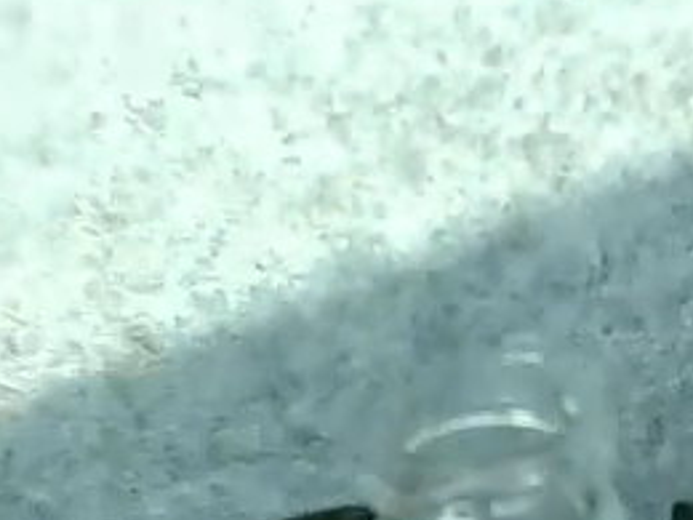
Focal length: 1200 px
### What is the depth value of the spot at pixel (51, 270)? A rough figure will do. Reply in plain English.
Estimated at 175mm.

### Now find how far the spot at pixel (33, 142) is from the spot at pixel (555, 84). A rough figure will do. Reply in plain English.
Close to 69mm.

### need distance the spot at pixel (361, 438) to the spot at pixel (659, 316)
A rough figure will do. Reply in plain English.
approx 46mm

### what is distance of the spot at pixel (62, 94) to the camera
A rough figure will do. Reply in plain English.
Looks like 167mm.

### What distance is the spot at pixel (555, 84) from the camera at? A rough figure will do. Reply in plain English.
155mm, roughly.

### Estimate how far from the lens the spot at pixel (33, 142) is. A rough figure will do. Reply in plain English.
It's 170mm away.

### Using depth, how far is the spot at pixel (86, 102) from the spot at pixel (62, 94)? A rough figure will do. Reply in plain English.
3mm

